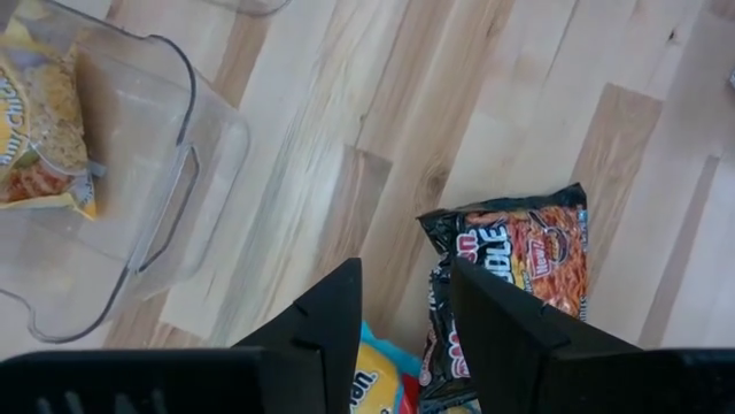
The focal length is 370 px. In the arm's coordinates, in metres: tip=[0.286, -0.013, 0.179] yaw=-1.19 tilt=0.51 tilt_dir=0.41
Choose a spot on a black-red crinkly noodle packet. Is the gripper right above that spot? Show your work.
Black-red crinkly noodle packet: at (519, 236)
Spot straight below the gripper: (389, 273)
Gap right in the image ~ 0.086 m
Gap up in the image ~ 0.024 m
Image right, in the arm's axes = (cos(yaw), sin(yaw)) = (cos(-1.19), sin(-1.19)) = (0.372, -0.928)
Image up, in the arm's axes = (-sin(yaw), cos(yaw)) = (0.928, 0.372)
Move = gap right * image right + gap up * image up = 0.086 * (0.372, -0.928) + 0.024 * (0.928, 0.372) = (0.054, -0.071) m
Goal = tip + move = (0.286, -0.013) + (0.054, -0.071) = (0.340, -0.084) m
Distance to move = sqrt(0.054**2 + (-0.071)**2) = 0.089 m
Lined up (within 0.02 m)? 0.089 >= 0.02, so no
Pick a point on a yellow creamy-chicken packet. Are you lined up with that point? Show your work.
Yellow creamy-chicken packet: at (44, 171)
Spot straight below the gripper: (389, 273)
Gap right in the image ~ -0.238 m
Gap up in the image ~ 0.070 m
Image right, in the arm's axes = (cos(yaw), sin(yaw)) = (cos(-1.19), sin(-1.19)) = (0.372, -0.928)
Image up, in the arm's axes = (-sin(yaw), cos(yaw)) = (0.928, 0.372)
Move = gap right * image right + gap up * image up = -0.238 * (0.372, -0.928) + 0.070 * (0.928, 0.372) = (-0.024, 0.247) m
Goal = tip + move = (0.286, -0.013) + (-0.024, 0.247) = (0.262, 0.234) m
Distance to move = sqrt((-0.024)**2 + 0.247**2) = 0.248 m
Lined up (within 0.02 m)? 0.248 >= 0.02, so no
